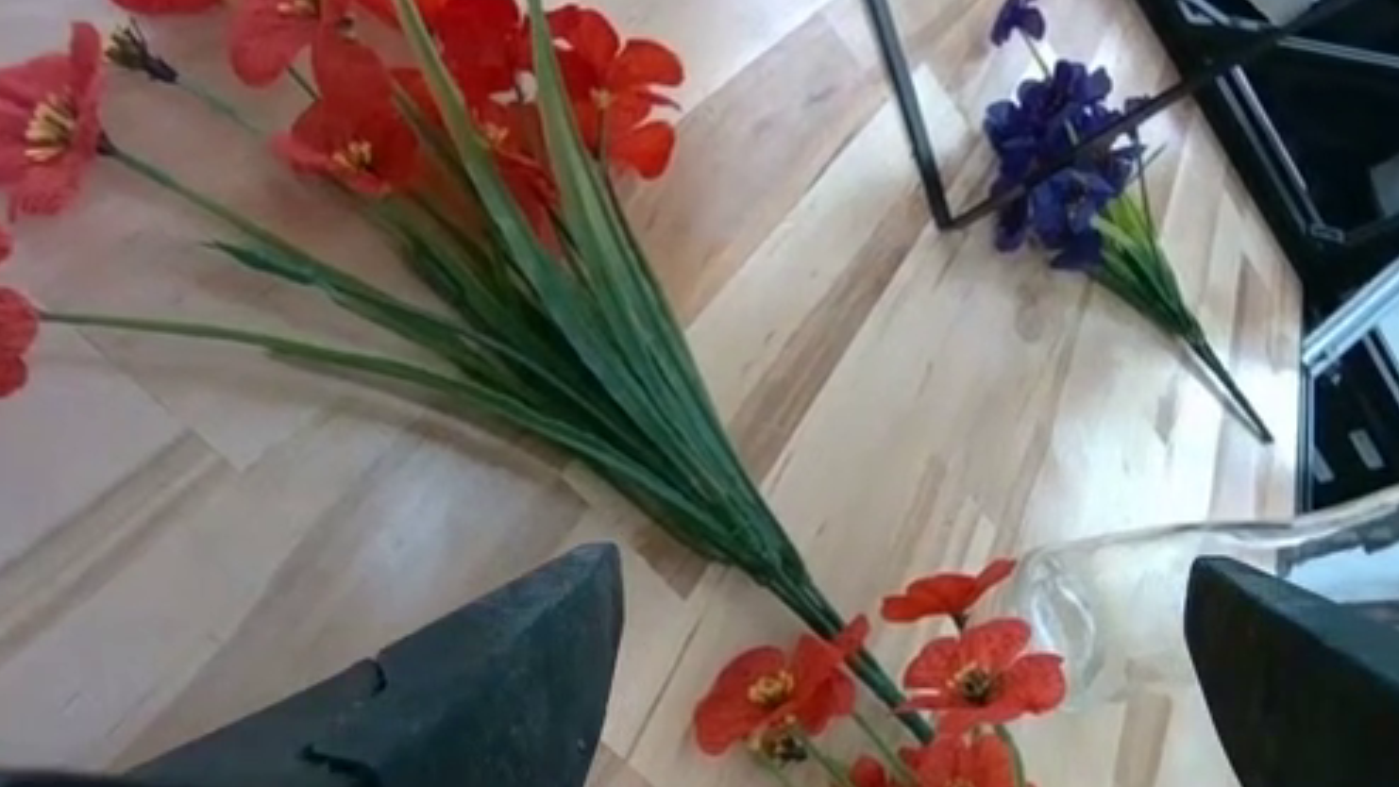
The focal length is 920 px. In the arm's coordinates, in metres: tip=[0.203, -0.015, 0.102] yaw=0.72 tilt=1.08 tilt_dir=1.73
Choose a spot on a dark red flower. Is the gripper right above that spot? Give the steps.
Dark red flower: pixel (24, 134)
Going straight down, the gripper lands at: (481, 730)
Error right in the image: about -0.101 m
Error up in the image: about 0.085 m
Image right, in the arm's axes = (cos(yaw), sin(yaw)) = (cos(0.72), sin(0.72)) = (0.752, 0.659)
Image up, in the arm's axes = (-sin(yaw), cos(yaw)) = (-0.659, 0.752)
Move = error right * image right + error up * image up = -0.101 * (0.752, 0.659) + 0.085 * (-0.659, 0.752) = (-0.132, -0.003) m
New position = tip + move = (0.203, -0.015) + (-0.132, -0.003) = (0.071, -0.018) m
Distance to move = sqrt((-0.132)^2 + (-0.003)^2) = 0.132 m
Lined up (within 0.02 m)? 0.132 >= 0.02, so no
